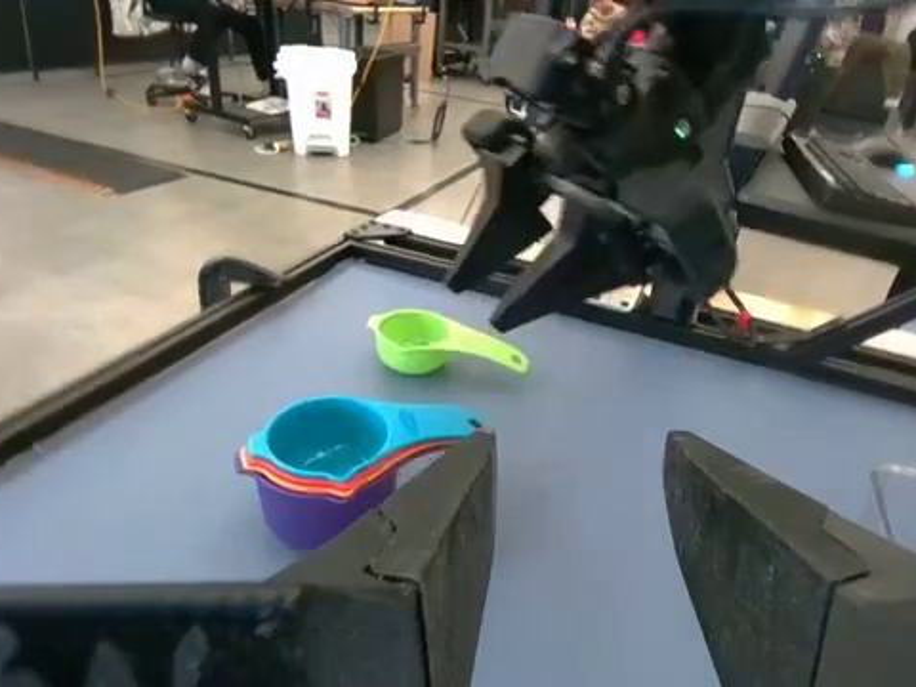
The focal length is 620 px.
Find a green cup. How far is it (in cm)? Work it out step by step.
Position in the image: (426, 344)
Edges: (374, 342), (506, 342)
Apparent size = 506 − 374 = 132 px
Real size ≈ 11.1 cm
Depth = focal length × real size / apparent size = 620 × 11.1 / 132 = 52.1 cm
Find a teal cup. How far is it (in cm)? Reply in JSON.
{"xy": [333, 439], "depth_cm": 37.7}
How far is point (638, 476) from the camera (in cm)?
45.3
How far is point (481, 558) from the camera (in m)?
0.09
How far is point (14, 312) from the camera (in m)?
2.02
